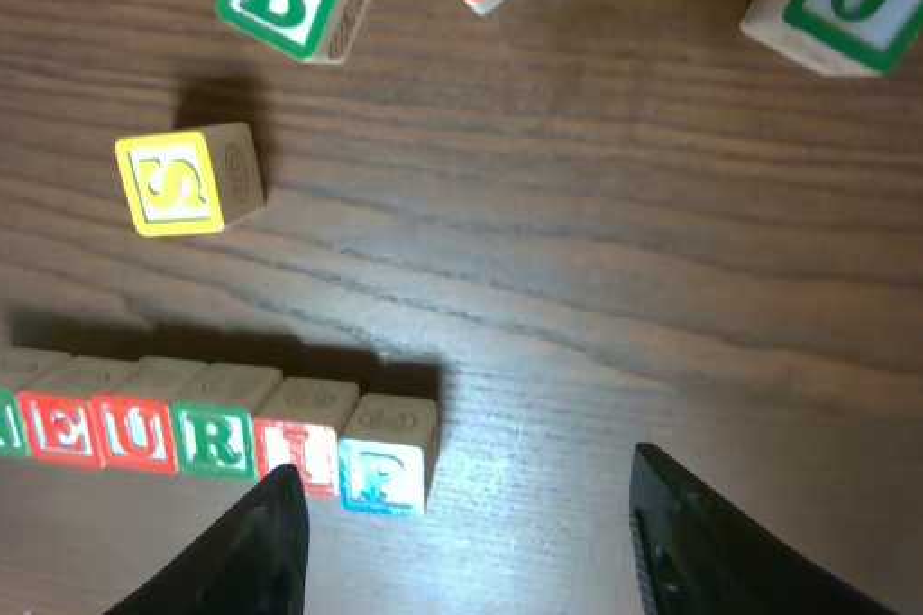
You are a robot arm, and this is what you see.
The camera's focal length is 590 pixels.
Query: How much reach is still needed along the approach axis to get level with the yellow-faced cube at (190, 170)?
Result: 9.9 centimeters
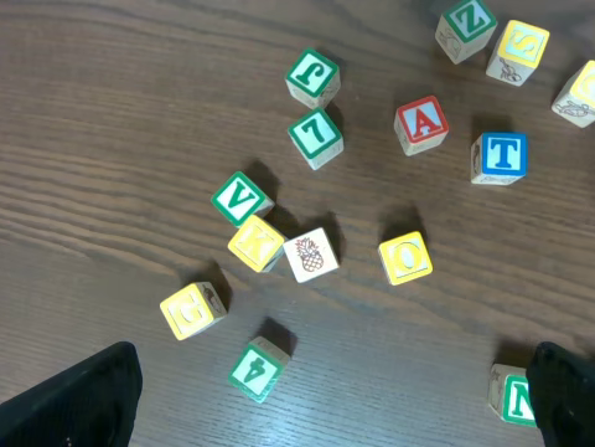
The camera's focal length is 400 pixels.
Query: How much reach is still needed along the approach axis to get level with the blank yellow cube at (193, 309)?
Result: 15.4 centimeters
